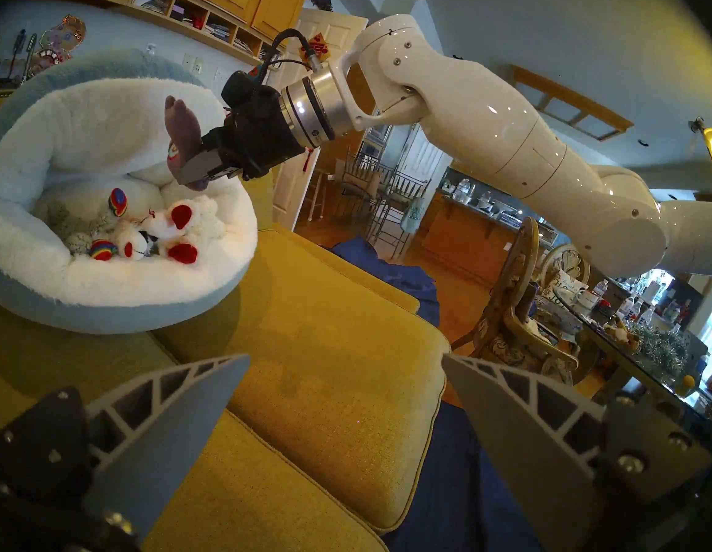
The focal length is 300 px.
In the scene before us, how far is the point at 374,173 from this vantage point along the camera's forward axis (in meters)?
3.335

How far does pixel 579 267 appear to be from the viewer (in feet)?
8.533

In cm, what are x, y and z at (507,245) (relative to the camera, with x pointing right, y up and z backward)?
(202.5, 40.4, -391.4)

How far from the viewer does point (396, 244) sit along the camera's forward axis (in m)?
4.213

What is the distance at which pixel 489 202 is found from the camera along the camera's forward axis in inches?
163.35

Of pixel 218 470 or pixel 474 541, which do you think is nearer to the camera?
pixel 218 470

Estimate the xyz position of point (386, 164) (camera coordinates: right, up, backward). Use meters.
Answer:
(0.490, 1.756, -4.659)

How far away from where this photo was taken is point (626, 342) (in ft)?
3.804

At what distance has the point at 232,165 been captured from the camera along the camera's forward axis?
12.91 inches

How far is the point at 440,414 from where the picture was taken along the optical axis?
1.466 m

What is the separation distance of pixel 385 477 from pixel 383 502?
1.30 inches

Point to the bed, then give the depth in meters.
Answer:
(93, 316), 0.263 meters

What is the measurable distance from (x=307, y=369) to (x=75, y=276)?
1.108 ft

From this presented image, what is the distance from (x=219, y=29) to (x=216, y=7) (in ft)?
0.586

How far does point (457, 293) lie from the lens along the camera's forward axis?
3523mm

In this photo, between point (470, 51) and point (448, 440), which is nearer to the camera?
point (448, 440)

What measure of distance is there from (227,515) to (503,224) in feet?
13.895

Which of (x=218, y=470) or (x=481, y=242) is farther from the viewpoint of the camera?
(x=481, y=242)
